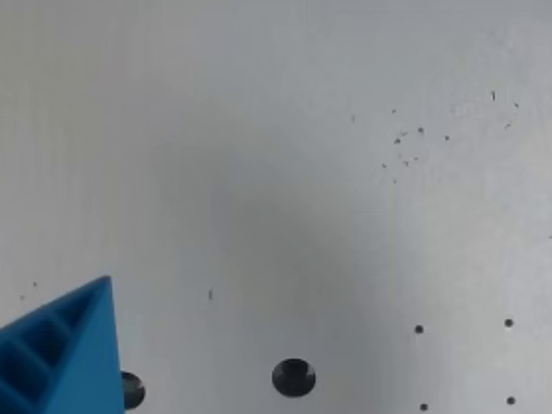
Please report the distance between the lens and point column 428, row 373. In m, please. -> Around 0.483 m.
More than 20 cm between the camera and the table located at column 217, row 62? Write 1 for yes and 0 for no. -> 1
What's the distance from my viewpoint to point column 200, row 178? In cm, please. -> Around 45.7 cm.
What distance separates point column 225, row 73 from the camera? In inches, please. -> Around 17.4 in.
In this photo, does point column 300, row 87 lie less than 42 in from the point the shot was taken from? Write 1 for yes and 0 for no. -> 1
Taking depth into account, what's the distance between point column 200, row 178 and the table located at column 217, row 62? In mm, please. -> Around 46 mm.
